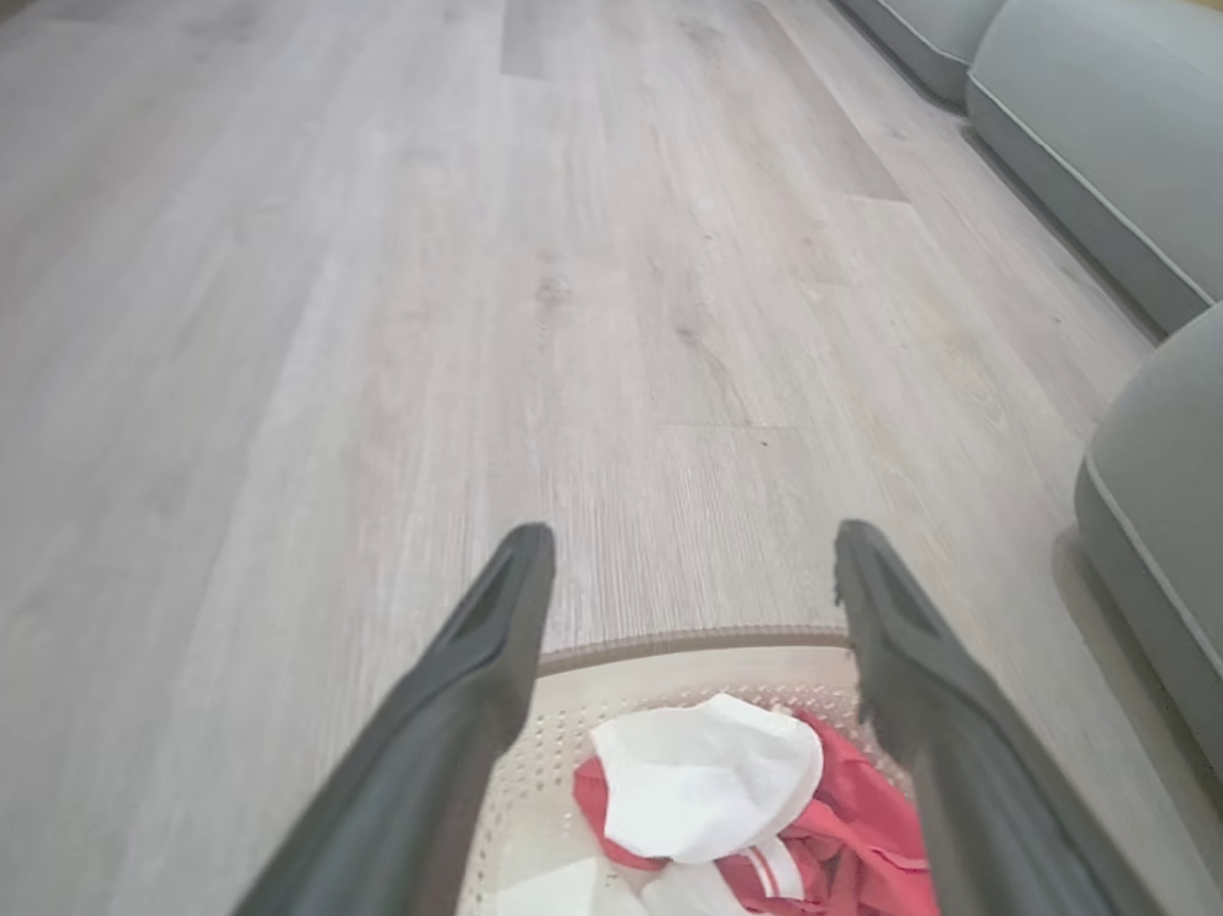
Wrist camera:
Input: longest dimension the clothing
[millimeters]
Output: close to 127mm
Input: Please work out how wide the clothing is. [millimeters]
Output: That'd be about 85mm.
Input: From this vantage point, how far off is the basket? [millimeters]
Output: Roughly 415mm from the viewpoint.
